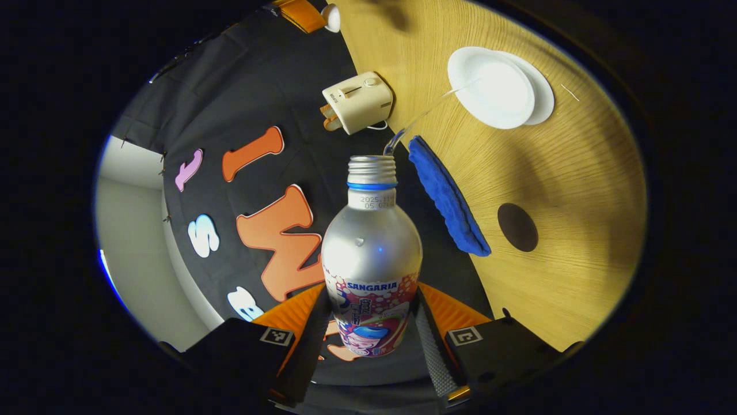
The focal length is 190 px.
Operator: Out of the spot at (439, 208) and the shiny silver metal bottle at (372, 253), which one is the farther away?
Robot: The spot at (439, 208).
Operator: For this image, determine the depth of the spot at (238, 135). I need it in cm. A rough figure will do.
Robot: 51 centimetres.
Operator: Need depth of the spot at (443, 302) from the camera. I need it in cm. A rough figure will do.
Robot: 10 centimetres.
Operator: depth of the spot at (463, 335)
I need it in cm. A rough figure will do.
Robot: 6 centimetres.
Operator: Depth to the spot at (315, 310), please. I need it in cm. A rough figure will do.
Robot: 10 centimetres.
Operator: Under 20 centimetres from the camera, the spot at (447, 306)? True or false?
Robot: True.
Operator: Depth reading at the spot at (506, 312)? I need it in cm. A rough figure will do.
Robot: 36 centimetres.
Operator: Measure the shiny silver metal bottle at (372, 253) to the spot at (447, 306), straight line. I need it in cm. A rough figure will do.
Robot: 7 centimetres.
